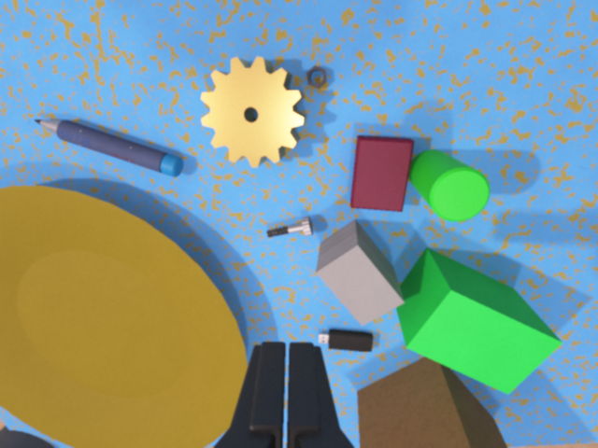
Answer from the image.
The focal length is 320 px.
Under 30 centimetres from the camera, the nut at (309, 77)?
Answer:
yes
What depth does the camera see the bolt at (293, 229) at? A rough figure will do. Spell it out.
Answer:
nineteen centimetres
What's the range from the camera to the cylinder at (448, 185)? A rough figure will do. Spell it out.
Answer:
thirteen centimetres
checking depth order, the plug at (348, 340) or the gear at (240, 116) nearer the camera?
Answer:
the gear
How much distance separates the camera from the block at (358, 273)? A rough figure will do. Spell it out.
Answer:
seventeen centimetres
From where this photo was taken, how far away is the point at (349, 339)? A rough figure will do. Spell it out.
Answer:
twenty-two centimetres
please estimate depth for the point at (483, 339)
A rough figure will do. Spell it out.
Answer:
sixteen centimetres
